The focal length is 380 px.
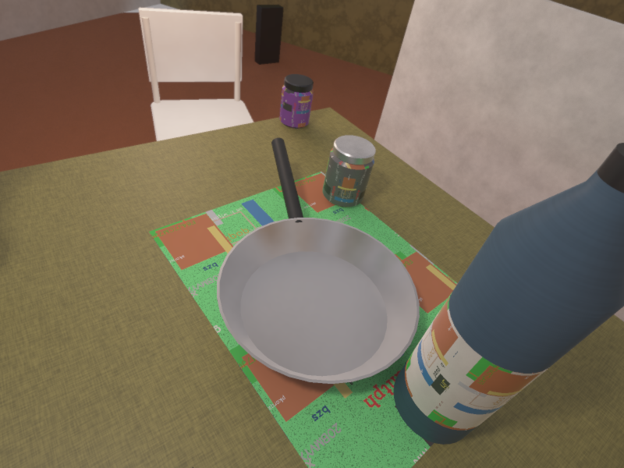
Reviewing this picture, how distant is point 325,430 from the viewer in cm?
37.3

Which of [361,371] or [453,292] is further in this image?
[361,371]

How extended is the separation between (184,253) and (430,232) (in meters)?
0.384

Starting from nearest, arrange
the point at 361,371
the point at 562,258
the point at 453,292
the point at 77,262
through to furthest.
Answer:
the point at 562,258
the point at 453,292
the point at 361,371
the point at 77,262

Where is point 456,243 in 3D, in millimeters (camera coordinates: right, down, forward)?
(234, 16, 609)

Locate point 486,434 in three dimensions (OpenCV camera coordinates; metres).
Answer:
(0.183, 0.210, 0.395)

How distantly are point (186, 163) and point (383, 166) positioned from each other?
0.371m

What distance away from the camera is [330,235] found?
0.537 meters

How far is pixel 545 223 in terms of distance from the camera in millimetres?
229

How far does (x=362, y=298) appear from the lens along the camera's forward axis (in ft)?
1.621

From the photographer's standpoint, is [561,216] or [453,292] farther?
[453,292]

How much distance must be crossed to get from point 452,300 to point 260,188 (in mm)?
411

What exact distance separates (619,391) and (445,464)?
260 millimetres

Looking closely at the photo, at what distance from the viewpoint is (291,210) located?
1.759 feet

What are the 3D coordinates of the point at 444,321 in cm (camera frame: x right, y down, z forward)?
(11.0, 7.3, 31.2)

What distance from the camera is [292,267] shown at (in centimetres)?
51.4

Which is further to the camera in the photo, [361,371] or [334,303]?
[334,303]

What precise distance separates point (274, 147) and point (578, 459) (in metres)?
0.549

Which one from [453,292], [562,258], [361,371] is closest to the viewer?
[562,258]

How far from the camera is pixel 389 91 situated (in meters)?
1.008

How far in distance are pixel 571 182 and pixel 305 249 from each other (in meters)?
0.557

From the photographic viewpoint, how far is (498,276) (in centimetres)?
24.8

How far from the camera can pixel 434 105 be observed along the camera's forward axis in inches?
35.89
